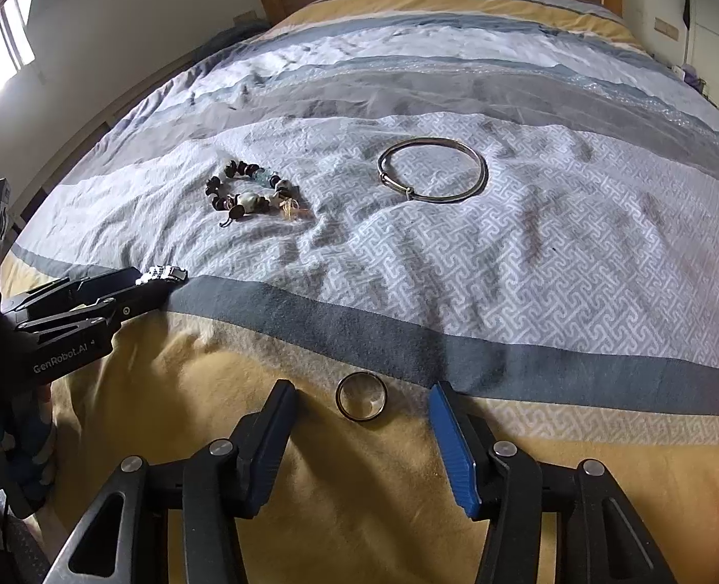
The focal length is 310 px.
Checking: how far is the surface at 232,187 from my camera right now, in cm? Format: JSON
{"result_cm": 21.2}

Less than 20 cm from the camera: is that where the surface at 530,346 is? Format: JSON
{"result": true}

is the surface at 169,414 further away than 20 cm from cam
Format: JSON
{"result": false}

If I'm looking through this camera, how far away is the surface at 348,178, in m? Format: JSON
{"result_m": 0.190}

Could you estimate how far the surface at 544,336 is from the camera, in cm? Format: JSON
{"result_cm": 10.9}

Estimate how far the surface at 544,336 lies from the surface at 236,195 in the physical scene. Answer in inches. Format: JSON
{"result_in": 8.2}

